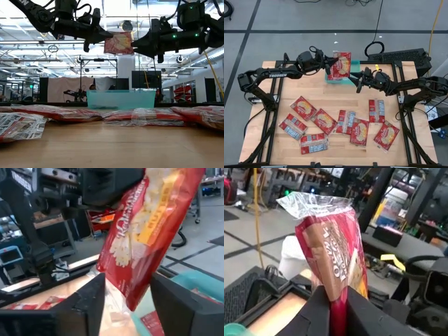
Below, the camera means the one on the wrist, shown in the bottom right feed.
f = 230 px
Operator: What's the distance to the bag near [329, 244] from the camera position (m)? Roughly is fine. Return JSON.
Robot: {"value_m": 0.09}
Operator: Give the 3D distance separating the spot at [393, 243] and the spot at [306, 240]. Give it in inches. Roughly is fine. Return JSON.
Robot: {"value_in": 35}
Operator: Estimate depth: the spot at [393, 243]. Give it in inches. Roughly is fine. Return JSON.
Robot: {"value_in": 37}
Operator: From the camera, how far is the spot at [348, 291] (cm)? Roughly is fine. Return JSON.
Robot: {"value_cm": 10}
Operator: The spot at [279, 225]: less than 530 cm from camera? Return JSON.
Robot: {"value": true}
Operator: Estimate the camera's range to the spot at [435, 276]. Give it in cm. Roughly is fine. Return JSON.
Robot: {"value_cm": 26}
